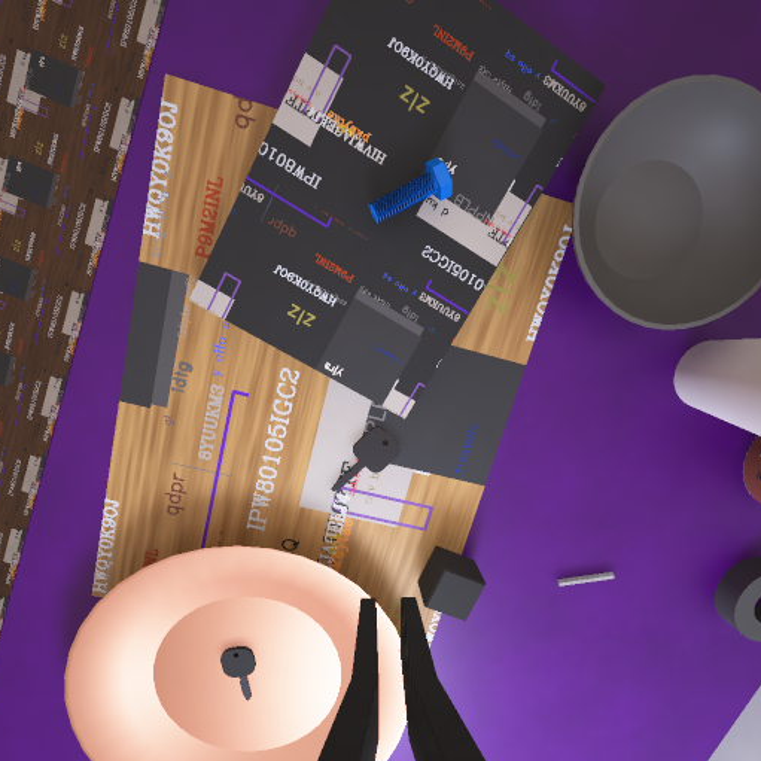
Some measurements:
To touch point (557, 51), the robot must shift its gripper 0.101 meters right, 0.232 meters up and 0.173 meters forward.
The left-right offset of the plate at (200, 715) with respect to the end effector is 0.138 meters left.
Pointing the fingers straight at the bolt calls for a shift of 0.022 meters right and 0.157 meters up.
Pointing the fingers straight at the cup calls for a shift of 0.206 meters right and 0.052 meters up.
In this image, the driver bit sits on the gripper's right.
